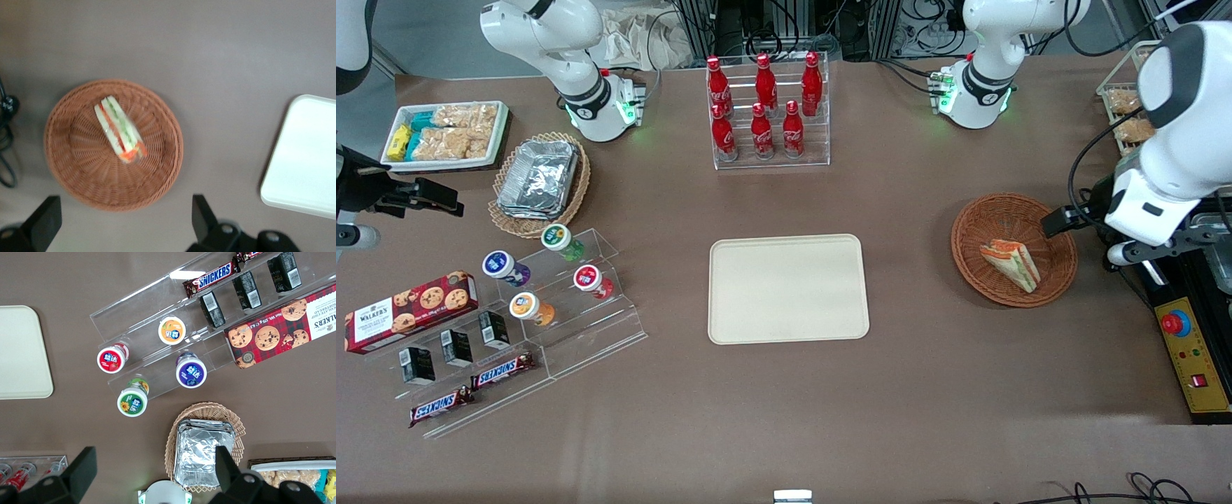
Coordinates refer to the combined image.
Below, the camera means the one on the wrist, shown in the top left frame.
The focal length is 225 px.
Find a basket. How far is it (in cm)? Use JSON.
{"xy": [73, 172], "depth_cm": 51.2}
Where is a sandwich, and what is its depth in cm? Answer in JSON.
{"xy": [120, 130], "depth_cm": 41.2}
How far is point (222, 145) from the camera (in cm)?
51.6
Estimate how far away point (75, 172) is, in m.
0.516
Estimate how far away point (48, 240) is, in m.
0.128
